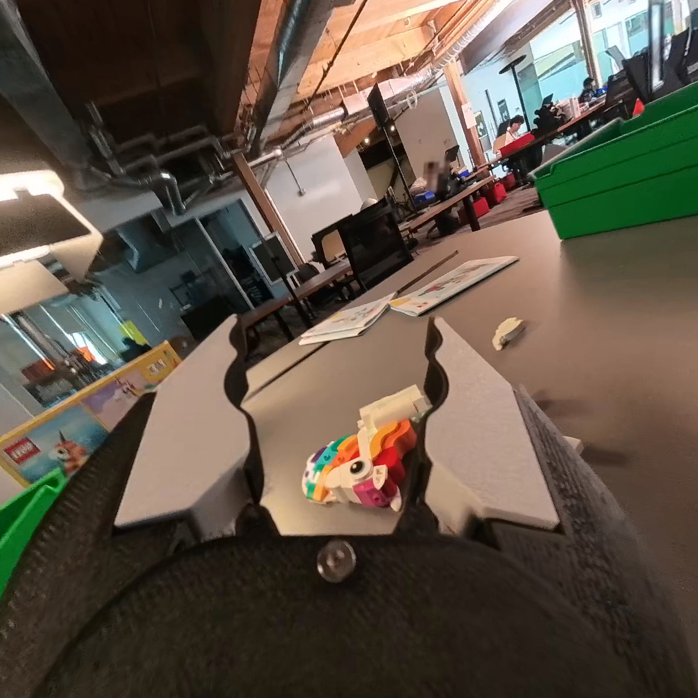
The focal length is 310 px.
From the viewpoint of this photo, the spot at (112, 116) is 3459 millimetres away.
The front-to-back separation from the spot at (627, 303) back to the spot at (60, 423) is 63 millimetres.
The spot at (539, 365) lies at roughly 246 millimetres from the camera.
